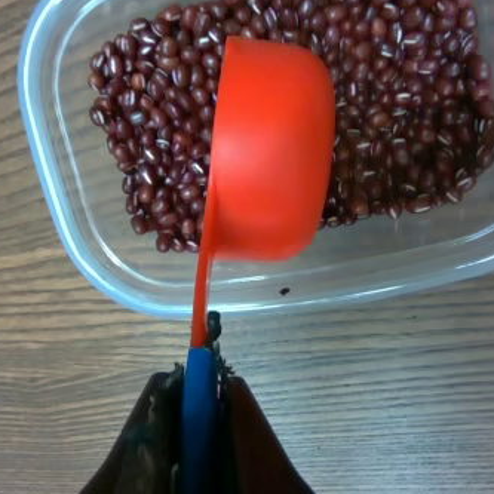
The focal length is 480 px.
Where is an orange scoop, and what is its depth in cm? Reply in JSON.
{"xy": [273, 123], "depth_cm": 11.6}
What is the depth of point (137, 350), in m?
0.251
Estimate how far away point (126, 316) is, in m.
0.248
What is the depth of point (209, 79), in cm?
16.6
